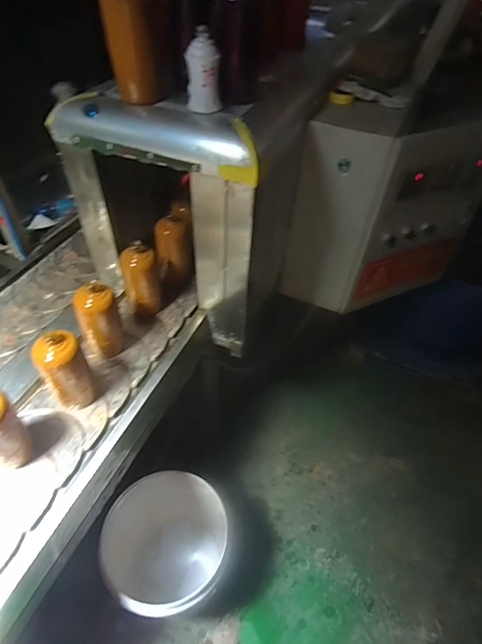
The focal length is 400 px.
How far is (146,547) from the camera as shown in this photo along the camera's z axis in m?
1.15

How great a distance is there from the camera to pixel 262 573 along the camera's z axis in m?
1.20

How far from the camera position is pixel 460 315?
1463mm

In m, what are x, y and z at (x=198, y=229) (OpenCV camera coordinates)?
(-0.085, -0.186, 0.815)

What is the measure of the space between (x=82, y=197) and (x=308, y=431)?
1.14 meters

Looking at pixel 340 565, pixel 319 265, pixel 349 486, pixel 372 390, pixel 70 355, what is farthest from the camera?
pixel 372 390

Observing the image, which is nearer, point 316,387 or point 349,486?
point 349,486

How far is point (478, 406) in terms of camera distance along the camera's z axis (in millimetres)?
1393

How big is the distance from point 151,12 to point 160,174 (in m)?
0.35

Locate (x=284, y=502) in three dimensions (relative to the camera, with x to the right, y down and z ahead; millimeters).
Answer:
(146, 605, 1327)

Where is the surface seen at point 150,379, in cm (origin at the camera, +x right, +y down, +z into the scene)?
(-19.2, 12.3, 84.5)

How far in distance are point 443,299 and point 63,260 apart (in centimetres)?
130.5

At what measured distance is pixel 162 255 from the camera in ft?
3.32

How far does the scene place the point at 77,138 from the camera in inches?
29.49

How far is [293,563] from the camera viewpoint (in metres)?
1.21

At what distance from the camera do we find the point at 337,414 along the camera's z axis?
155.7 centimetres

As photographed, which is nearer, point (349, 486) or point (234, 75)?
point (234, 75)

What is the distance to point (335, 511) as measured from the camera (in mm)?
1306

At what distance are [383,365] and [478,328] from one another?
35.9 cm

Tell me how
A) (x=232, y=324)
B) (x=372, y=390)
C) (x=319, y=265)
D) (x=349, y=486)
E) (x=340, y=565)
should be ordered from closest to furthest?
(x=232, y=324) → (x=319, y=265) → (x=340, y=565) → (x=349, y=486) → (x=372, y=390)

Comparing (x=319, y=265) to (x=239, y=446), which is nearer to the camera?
(x=319, y=265)

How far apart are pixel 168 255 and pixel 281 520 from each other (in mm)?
916

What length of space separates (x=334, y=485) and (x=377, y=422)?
29.1 cm
